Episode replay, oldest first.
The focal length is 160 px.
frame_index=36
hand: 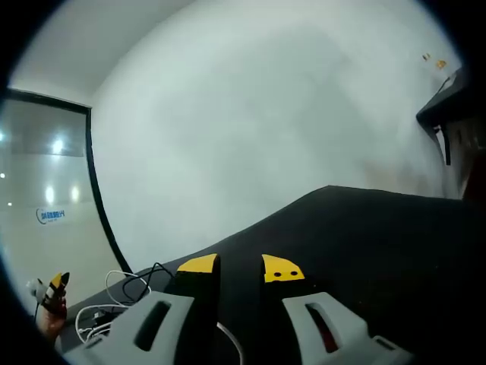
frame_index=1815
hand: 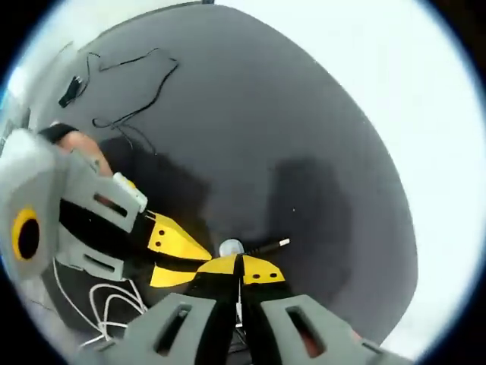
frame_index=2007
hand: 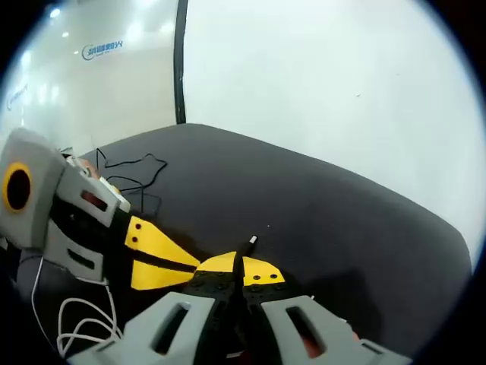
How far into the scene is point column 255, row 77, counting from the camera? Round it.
36 cm
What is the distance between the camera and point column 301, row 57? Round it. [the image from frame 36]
52 cm
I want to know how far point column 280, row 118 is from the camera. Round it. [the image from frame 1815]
16 cm
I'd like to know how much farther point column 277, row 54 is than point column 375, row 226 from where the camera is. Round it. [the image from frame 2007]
15 cm
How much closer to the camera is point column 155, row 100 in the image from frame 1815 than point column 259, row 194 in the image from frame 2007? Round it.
6 cm
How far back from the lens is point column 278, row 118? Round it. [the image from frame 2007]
36 cm
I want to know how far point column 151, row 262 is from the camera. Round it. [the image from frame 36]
72 cm
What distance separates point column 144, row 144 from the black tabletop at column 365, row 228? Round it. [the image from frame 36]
91 cm
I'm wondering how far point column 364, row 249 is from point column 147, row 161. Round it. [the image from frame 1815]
25 cm
